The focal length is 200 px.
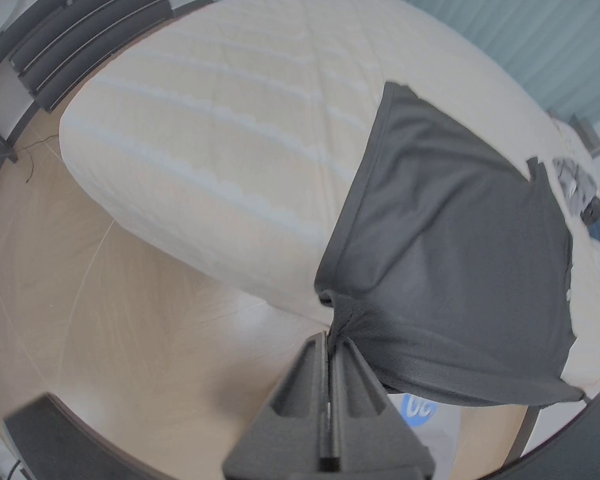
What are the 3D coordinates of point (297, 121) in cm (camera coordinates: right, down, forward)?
(-0.5, -13.1, 20.7)

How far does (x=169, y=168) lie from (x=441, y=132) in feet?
1.147

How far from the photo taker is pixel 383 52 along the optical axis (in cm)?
28.3

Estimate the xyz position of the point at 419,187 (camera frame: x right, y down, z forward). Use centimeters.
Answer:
(13.3, -5.9, 19.9)

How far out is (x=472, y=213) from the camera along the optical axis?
0.668ft

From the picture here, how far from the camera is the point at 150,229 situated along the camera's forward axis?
244 millimetres

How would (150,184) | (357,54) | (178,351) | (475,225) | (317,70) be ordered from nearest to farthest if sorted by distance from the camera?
(150,184), (475,225), (317,70), (357,54), (178,351)

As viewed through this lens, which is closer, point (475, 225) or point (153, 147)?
point (153, 147)

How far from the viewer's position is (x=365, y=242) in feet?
0.588

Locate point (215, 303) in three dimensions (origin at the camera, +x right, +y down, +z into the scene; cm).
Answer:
(-24.2, 17.9, 55.2)

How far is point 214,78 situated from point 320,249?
257mm

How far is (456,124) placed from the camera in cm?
24.5

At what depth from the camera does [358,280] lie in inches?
6.98

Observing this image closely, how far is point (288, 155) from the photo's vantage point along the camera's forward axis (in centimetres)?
19.5

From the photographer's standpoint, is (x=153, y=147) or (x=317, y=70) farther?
(x=317, y=70)

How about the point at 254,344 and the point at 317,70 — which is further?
the point at 254,344

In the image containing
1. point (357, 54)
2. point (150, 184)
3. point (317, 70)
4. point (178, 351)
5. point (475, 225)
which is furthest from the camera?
point (178, 351)

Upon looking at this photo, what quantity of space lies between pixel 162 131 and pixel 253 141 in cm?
10.5

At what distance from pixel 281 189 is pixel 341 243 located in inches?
2.92

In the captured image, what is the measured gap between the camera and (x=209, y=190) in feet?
0.589

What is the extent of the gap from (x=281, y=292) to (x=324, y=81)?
0.275m

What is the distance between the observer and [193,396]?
18.46 inches

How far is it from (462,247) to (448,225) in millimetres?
33
